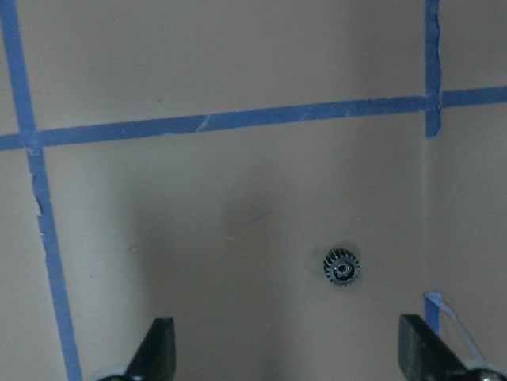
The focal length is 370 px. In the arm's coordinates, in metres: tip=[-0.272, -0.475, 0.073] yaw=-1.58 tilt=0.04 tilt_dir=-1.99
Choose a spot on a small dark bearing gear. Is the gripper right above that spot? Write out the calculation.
Small dark bearing gear: at (342, 269)
Spot straight below the gripper: (271, 266)
Gap right in the image ≈ 0.045 m
Gap up in the image ≈ -0.003 m
Image right, in the arm's axes = (cos(yaw), sin(yaw)) = (cos(-1.58), sin(-1.58)) = (-0.009, -1.000)
Image up, in the arm's axes = (-sin(yaw), cos(yaw)) = (1.000, -0.009)
Move = gap right × image right + gap up × image up = 0.045 × (-0.009, -1.000) + (-0.003) × (1.000, -0.009) = (-0.003, -0.045) m
Target = tip + move = (-0.272, -0.475) + (-0.003, -0.045) = (-0.275, -0.520) m
Length of the move = √((-0.003)² + (-0.045)²) = 0.045 m
Lined up (within 0.02 m)? 0.045 ≥ 0.02, so no
